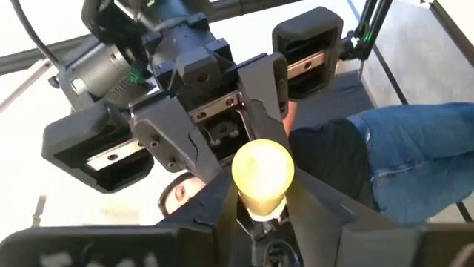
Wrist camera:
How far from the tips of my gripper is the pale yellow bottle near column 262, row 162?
2.3 centimeters
